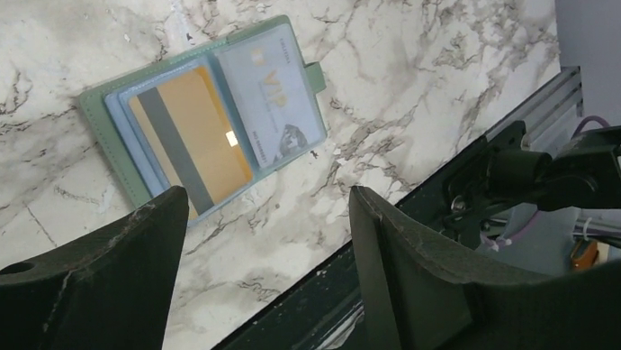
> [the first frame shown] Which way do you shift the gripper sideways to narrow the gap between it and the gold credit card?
Left
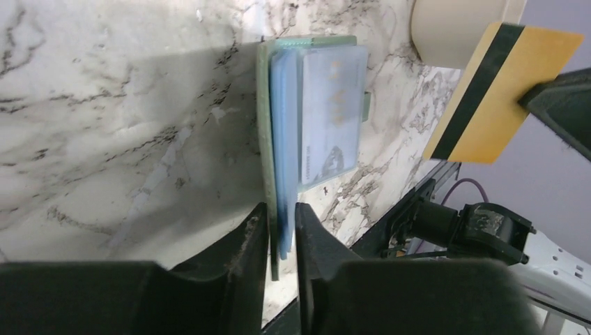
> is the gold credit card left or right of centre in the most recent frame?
Right
